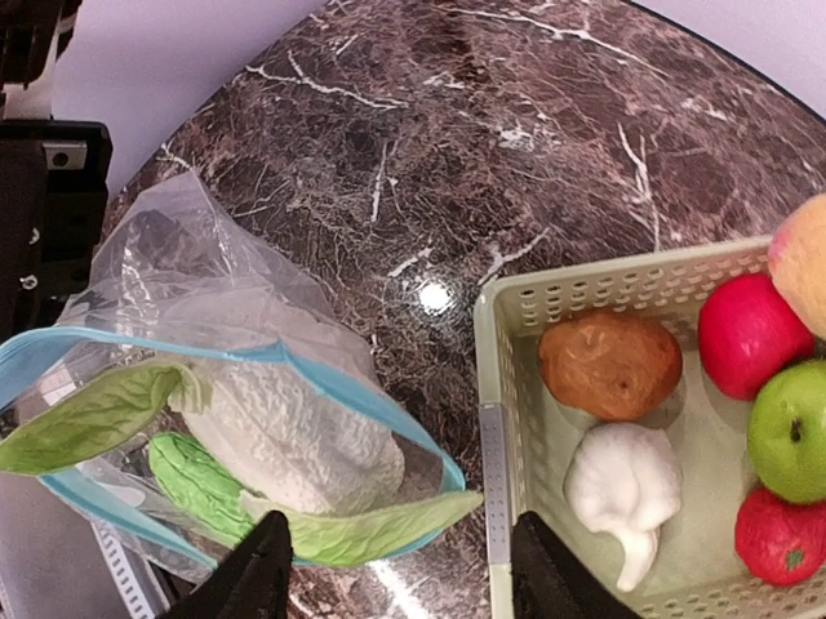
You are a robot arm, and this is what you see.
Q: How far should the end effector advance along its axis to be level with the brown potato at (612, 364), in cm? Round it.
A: 12 cm more.
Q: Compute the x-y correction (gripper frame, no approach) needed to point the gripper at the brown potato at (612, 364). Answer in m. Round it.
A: Go 0.11 m to the right and 0.03 m down.
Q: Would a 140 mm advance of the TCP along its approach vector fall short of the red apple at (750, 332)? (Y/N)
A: N.
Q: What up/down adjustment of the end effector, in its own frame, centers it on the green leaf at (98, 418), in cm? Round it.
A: The TCP, moving up or down in the gripper frame to center on the green leaf at (98, 418), needs to go 2 cm up.
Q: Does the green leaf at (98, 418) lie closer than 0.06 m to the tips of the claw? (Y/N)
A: N.
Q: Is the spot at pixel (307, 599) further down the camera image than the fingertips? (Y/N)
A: Y.
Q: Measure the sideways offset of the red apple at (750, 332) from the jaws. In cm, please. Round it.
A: 19 cm to the right, roughly.
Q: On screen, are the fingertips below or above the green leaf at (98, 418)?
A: The fingertips appear below the green leaf at (98, 418) in the frame.
